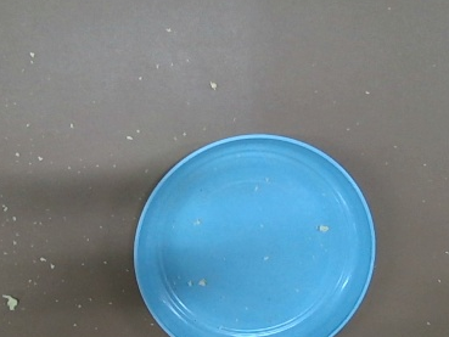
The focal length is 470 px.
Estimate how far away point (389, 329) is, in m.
0.43
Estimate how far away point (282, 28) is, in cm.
38.4
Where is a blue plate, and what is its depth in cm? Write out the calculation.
Location: (256, 239)
Edge pixels: (135, 250), (374, 250)
Apparent size = 374 - 135 = 239 px
True size ≈ 19.8 cm
Depth = focal length · true size / apparent size = 470 · 19.8 / 239 = 38.9 cm
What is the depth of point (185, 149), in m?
0.40
